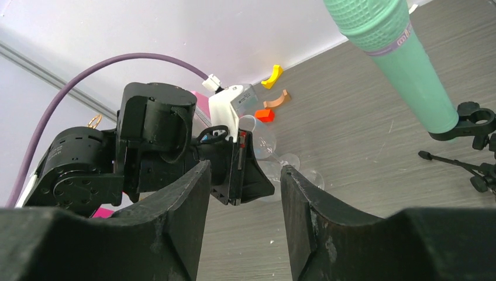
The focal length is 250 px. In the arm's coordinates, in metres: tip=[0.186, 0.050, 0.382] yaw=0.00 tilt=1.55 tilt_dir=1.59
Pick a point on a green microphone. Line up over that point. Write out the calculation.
Green microphone: pixel (398, 64)
Spot straight below the gripper: (387, 272)
Gap right in the image ~ 0.103 m
Gap up in the image ~ 0.089 m
Image right, in the arm's axes = (cos(yaw), sin(yaw)) = (cos(0.00), sin(0.00)) = (1.000, 0.000)
Image up, in the arm's axes = (-sin(yaw), cos(yaw)) = (0.000, 1.000)
Move = gap right * image right + gap up * image up = 0.103 * (1.000, 0.000) + 0.089 * (0.000, 1.000) = (0.103, 0.089) m
New position = tip + move = (0.186, 0.050) + (0.103, 0.089) = (0.289, 0.139) m
Distance to move = sqrt(0.103**2 + 0.089**2) = 0.136 m
Lined up before the move (within 0.02 m)? 0.136 >= 0.02, so no
